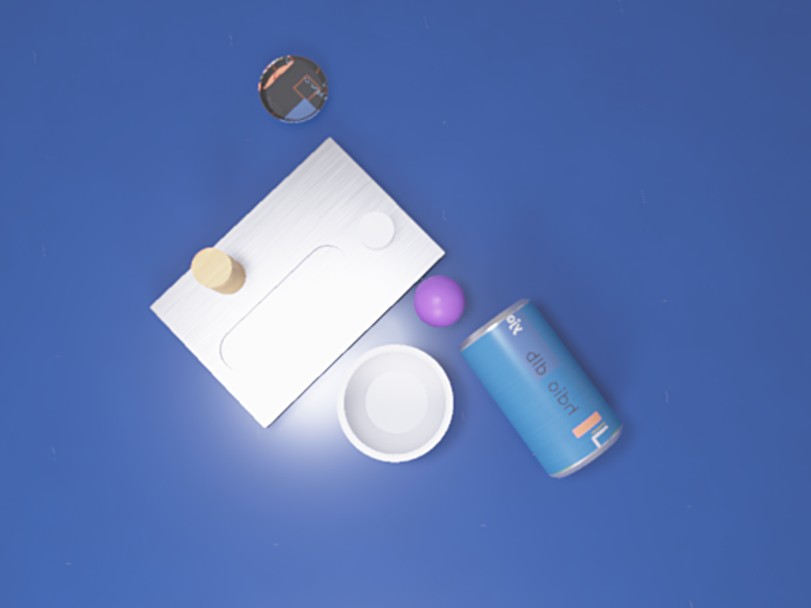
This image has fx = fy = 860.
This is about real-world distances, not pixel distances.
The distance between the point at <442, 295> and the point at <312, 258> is 11 centimetres.
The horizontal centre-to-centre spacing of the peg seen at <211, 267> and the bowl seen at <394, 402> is 16 centimetres.
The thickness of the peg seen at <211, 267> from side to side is 3 centimetres.
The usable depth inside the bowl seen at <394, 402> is 4 centimetres.
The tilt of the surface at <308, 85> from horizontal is 0°.
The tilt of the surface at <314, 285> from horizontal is 0°.
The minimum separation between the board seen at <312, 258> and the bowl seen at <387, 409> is 2 centimetres.
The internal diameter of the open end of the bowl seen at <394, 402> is 8 centimetres.
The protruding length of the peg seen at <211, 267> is 5 centimetres.
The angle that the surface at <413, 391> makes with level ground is 0°.
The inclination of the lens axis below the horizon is 84°.
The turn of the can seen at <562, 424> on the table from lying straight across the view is 54°.
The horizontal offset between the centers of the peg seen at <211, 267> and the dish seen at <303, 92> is 16 centimetres.
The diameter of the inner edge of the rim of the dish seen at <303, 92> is 5 centimetres.
